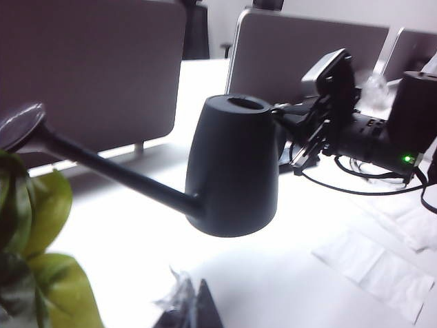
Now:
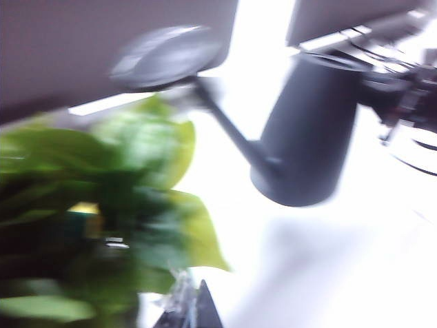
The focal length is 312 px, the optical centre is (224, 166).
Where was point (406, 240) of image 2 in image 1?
[345, 311]
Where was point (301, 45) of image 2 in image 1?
hidden
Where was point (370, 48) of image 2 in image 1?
hidden
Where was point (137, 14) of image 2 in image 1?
[80, 88]
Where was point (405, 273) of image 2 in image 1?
out of view
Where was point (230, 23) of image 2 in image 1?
[176, 99]
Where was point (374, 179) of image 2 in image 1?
[314, 246]
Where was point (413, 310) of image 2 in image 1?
out of view
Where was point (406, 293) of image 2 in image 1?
out of view
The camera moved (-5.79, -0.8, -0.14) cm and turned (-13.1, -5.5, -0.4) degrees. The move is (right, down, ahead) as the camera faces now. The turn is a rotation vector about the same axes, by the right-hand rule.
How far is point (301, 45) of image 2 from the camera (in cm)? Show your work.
Match in image 1: hidden, so can't triangulate
Estimated depth ~ 98.1 cm
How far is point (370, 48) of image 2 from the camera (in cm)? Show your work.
Match in image 1: hidden, so can't triangulate
Estimated depth ~ 109.5 cm
